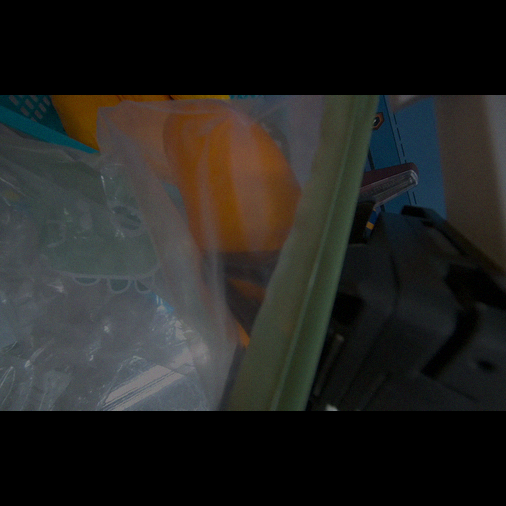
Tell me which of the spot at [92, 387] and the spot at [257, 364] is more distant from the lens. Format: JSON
{"value": "spot at [92, 387]"}
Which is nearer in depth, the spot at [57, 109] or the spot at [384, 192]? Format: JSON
{"value": "spot at [57, 109]"}
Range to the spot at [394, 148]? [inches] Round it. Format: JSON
{"value_in": 21}
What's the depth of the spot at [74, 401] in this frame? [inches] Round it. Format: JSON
{"value_in": 9}
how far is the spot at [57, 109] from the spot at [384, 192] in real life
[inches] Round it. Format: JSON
{"value_in": 23}
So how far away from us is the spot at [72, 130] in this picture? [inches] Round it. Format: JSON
{"value_in": 8}
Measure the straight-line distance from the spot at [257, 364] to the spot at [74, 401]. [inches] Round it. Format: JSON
{"value_in": 12}
